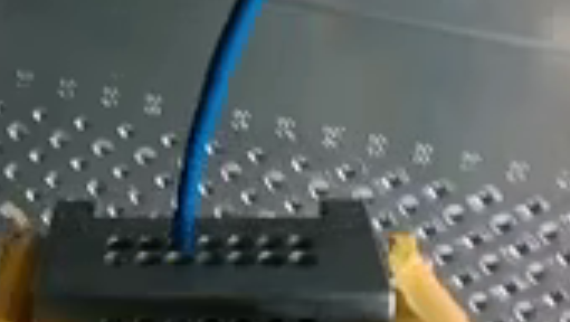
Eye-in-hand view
Is the spot at (427, 1) more distant from the camera than 70 cm? Reply YES or NO. -> NO
At what distance from the camera does the spot at (92, 182) appear? -> 46.1 cm
Is the gap between the camera and the spot at (196, 1) smaller than 20 cm? Reply YES or NO. -> NO
i need the depth for the spot at (135, 189) -> 46.0 cm
From the camera, how far is the spot at (434, 65)? -> 43.0 cm
what is distance of the spot at (373, 196) to the camera -> 45.4 cm
Can you tell how far the spot at (276, 21) is from the camera? -> 42.8 cm
